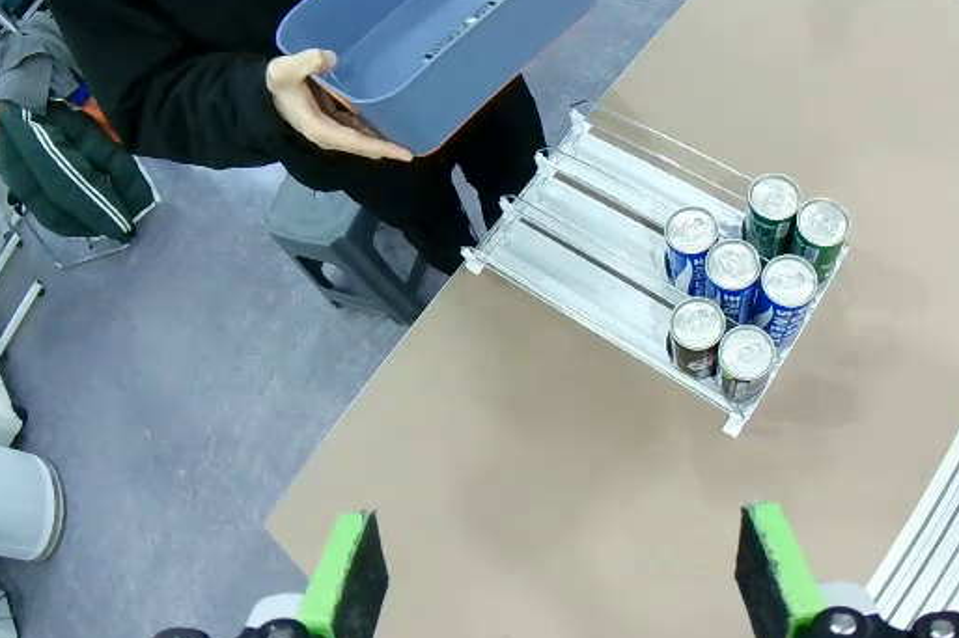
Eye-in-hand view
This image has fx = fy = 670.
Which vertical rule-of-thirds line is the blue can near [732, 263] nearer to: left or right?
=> right
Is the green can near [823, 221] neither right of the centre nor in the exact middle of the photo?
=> no
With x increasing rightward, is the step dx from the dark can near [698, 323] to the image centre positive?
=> no
